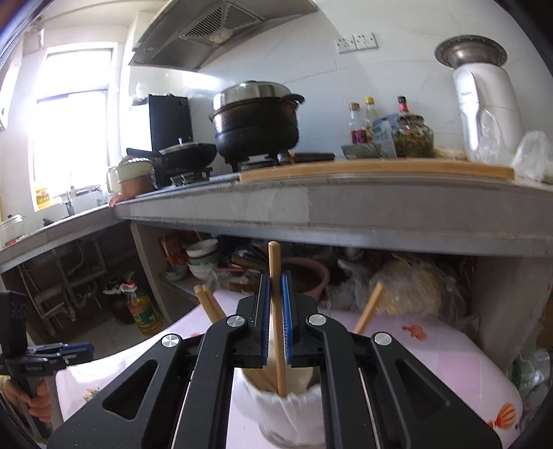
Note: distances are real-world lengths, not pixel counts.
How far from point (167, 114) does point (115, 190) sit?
24.83 inches

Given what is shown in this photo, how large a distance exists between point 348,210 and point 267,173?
5.48 inches

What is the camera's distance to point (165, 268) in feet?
3.365

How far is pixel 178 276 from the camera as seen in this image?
90.0 cm

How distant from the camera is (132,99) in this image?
94.3cm

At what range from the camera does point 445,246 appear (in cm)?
23.1

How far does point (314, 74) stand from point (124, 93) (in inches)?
58.63

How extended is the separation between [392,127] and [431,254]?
396 millimetres

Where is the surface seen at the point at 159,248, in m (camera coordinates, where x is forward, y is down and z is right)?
(1.000, 0.105, -0.605)

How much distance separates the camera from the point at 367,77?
0.602 m

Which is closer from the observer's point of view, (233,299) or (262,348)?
(262,348)

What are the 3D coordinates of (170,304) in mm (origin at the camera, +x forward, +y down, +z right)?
(1054, 433, -590)

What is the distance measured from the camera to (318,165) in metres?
0.282

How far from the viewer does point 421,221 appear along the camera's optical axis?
21.2 cm

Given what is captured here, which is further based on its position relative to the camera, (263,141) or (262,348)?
(263,141)

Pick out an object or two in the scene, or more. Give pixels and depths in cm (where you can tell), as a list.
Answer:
- bag-lined holder (287, 407): 11.5 cm
- chopstick (277, 311)

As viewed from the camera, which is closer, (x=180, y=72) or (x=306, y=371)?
(x=306, y=371)

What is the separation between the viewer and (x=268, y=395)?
0.128 metres
